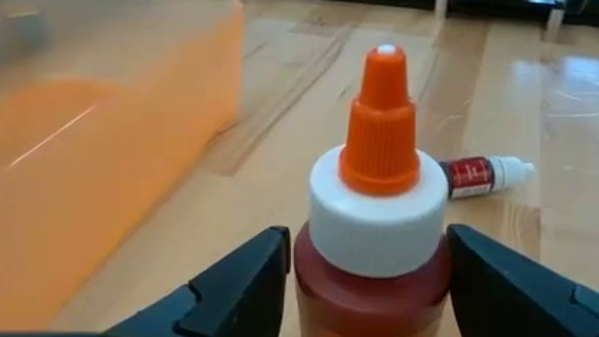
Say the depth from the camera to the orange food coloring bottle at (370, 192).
8.3 cm

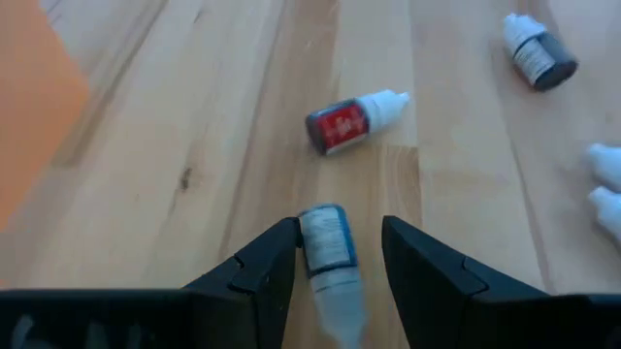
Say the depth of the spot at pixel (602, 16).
18.8 cm

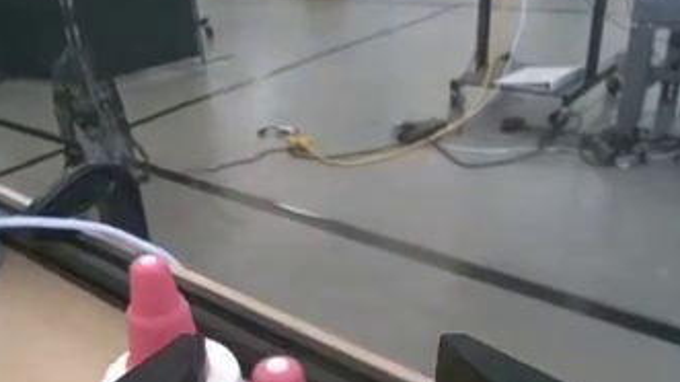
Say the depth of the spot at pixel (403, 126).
304.0 cm

